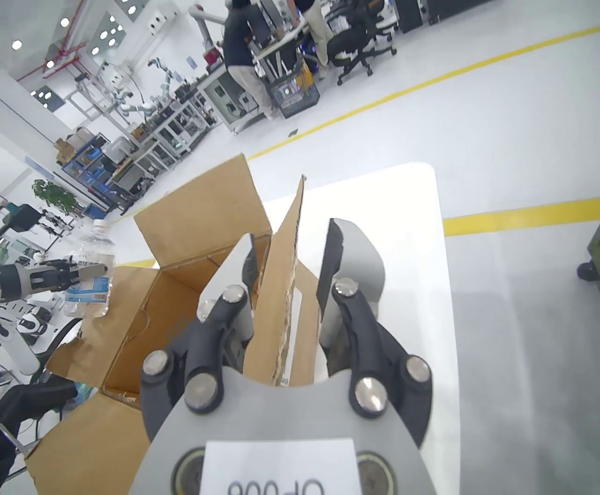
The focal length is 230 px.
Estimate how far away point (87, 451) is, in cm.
22.4
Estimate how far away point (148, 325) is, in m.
0.424
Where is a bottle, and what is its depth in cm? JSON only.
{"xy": [86, 299], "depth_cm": 37.7}
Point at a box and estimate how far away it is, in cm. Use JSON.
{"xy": [94, 451], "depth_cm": 22.3}
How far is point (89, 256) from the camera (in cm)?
38.8
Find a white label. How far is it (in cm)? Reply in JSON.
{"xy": [315, 461], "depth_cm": 4.9}
